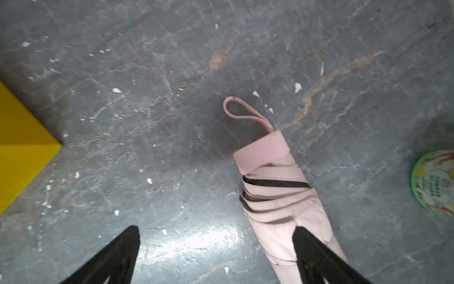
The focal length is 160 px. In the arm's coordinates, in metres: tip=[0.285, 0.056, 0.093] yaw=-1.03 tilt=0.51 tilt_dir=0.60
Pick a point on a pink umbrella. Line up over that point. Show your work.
Pink umbrella: pixel (281, 202)
Going straight down, the gripper lands at: (221, 194)
Offset right in the image ≈ 0.054 m
Offset up in the image ≈ 0.003 m
Image right, in the arm's axes = (cos(yaw), sin(yaw)) = (cos(-1.03), sin(-1.03)) = (0.515, -0.857)
Image up, in the arm's axes = (-sin(yaw), cos(yaw)) = (0.857, 0.515)
Move = offset right × image right + offset up × image up = 0.054 × (0.515, -0.857) + 0.003 × (0.857, 0.515) = (0.030, -0.045) m
Target = tip + move = (0.285, 0.056) + (0.030, -0.045) = (0.315, 0.011) m
Length of the move = √(0.030² + (-0.045)²) = 0.054 m
Lined up before the move (within 0.02 m)? 0.054 ≥ 0.02, so no
